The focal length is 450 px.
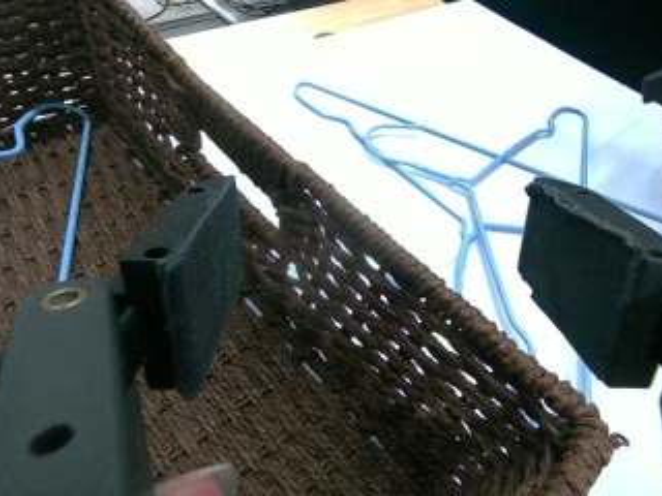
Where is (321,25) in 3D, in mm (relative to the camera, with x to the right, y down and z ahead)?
(-11, -278, 561)

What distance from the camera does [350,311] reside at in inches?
7.79

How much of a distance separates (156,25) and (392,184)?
1702 mm

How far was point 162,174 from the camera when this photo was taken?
0.995ft

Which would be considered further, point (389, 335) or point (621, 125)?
point (621, 125)

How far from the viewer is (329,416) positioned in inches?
9.20

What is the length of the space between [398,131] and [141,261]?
1.197 feet

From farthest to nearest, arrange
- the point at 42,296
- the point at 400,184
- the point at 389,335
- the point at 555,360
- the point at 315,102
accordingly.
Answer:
the point at 315,102, the point at 400,184, the point at 555,360, the point at 389,335, the point at 42,296

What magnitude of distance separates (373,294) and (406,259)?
2.8 cm

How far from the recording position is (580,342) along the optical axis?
0.089 meters

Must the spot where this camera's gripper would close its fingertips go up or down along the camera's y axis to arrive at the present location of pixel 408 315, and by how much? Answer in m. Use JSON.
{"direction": "down", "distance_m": 0.030}

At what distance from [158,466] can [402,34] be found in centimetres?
51.6

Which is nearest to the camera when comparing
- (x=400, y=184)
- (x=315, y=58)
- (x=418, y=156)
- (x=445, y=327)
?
(x=445, y=327)

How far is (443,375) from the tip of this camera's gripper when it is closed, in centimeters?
8.5

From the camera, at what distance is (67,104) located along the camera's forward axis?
341mm

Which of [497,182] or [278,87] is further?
[278,87]

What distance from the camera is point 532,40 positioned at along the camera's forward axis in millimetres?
585

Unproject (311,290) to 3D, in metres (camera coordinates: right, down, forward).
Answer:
(-0.009, 0.020, 0.214)

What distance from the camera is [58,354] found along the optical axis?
6.3cm

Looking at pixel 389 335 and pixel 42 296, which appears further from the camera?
pixel 389 335

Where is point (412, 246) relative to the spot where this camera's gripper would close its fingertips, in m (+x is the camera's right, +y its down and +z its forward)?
(0.049, 0.004, 0.215)

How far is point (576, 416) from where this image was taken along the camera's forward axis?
0.127 meters

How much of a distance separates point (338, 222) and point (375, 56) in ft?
1.235

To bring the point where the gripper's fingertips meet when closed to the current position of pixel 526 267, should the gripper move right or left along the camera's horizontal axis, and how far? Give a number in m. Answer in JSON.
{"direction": "right", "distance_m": 0.039}

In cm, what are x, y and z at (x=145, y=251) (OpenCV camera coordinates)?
(-3.2, 0.1, 8.0)

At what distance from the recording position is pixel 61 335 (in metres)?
0.066

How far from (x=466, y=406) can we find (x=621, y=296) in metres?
0.100
